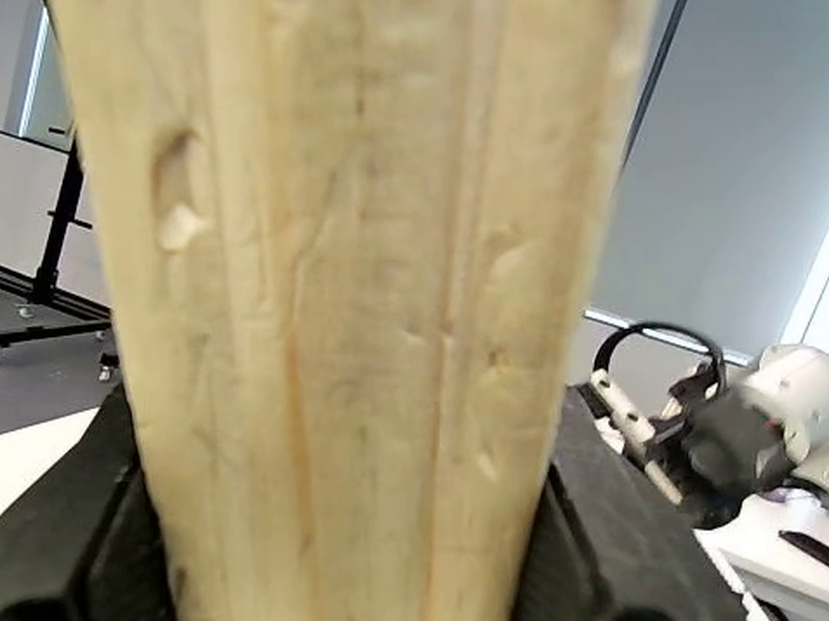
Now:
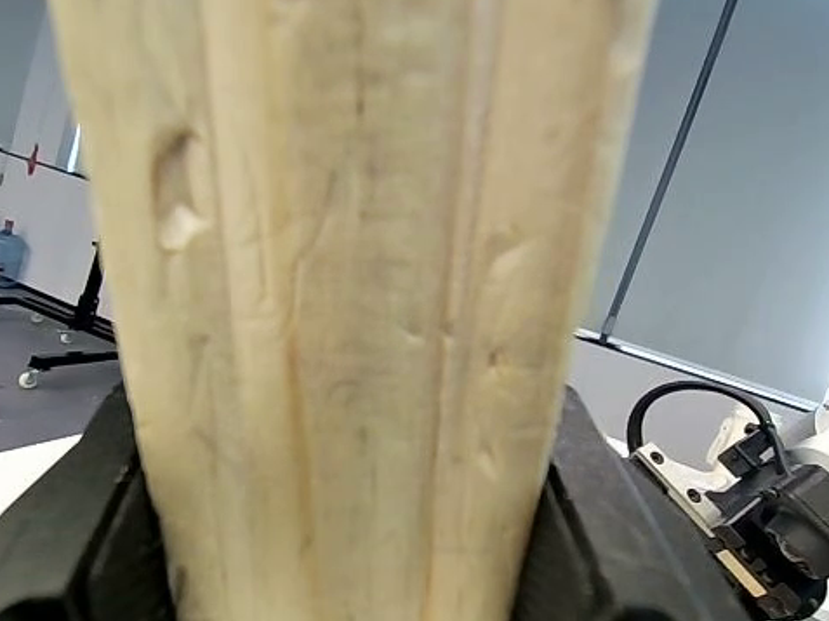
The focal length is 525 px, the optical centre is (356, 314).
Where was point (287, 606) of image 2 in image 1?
moved
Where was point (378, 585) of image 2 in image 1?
moved
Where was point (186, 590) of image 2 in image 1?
moved
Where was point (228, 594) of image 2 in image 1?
moved
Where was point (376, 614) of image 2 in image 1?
moved
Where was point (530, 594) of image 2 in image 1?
on the gripper
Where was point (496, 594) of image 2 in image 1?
moved
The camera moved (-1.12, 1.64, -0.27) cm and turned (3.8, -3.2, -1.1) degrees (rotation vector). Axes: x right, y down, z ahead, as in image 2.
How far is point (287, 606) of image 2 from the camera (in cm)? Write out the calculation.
Same point in image 1: it moved, so can't triangulate
Estimated depth ≈ 6.6 cm
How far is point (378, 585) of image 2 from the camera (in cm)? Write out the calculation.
Same point in image 1: it moved, so can't triangulate
Estimated depth ≈ 6.5 cm
